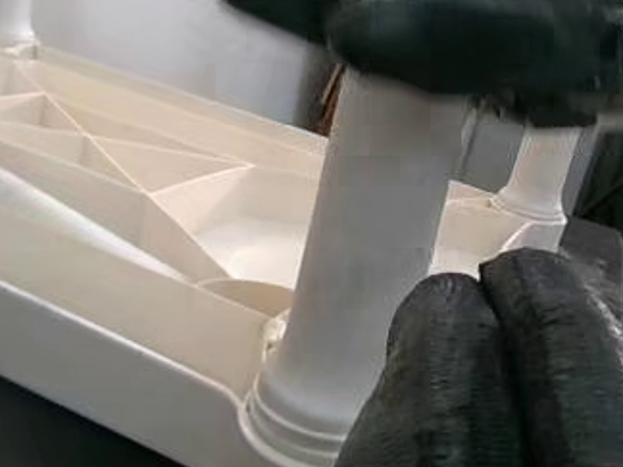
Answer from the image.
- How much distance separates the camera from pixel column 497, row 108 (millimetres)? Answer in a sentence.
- Seen from the camera, pixel column 497, row 108 lies at a depth of 208 millimeters.
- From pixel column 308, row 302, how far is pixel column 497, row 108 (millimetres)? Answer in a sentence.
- The distance separating pixel column 308, row 302 and pixel column 497, row 108 is roughly 80 millimeters.
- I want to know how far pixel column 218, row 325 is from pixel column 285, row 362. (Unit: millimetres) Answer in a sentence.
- Going straight from pixel column 218, row 325 to pixel column 285, row 362 covers 33 millimeters.
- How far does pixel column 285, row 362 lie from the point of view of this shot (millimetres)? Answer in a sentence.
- Judging by eye, pixel column 285, row 362 is 243 millimeters from the camera.
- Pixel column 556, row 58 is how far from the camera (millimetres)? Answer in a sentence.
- Pixel column 556, row 58 appears at a camera distance of 182 millimeters.
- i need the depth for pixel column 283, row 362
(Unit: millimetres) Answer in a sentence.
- The distance between the lens and pixel column 283, row 362 is 244 millimeters.
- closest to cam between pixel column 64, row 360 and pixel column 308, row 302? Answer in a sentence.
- Of the two, pixel column 64, row 360 and pixel column 308, row 302, the one nearest the camera is pixel column 308, row 302.
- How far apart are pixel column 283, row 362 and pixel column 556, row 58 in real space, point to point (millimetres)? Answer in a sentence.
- The distance separating pixel column 283, row 362 and pixel column 556, row 58 is roughly 122 millimeters.
